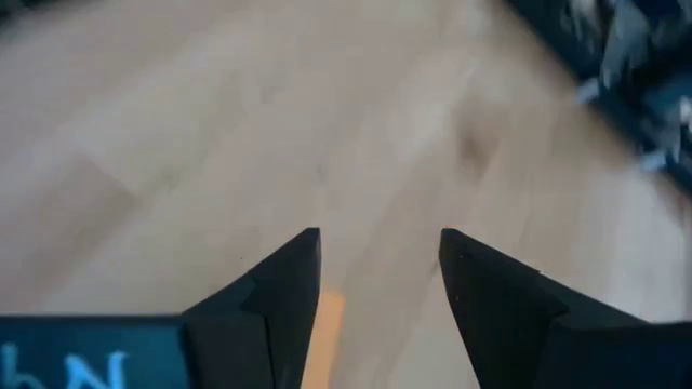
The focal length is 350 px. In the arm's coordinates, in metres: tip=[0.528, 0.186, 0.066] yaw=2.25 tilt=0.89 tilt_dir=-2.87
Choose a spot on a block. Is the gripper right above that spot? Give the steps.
Block: pixel (328, 323)
Going straight down, the gripper lands at: (300, 286)
Offset right in the picture: about 0.015 m
Offset up in the picture: about -0.016 m
Picture right, in the arm's axes = (cos(yaw), sin(yaw)) = (cos(2.25), sin(2.25)) = (-0.628, 0.778)
Picture up, in the arm's axes = (-sin(yaw), cos(yaw)) = (-0.778, -0.628)
Move = offset right * picture right + offset up * picture up = 0.015 * (-0.628, 0.778) + (-0.016) * (-0.778, -0.628) = (0.003, 0.022) m
New position = tip + move = (0.528, 0.186) + (0.003, 0.022) = (0.531, 0.208) m
Distance to move = sqrt(0.003^2 + 0.022^2) = 0.022 m
Lined up (within 0.02 m)? 0.022 >= 0.02, so no
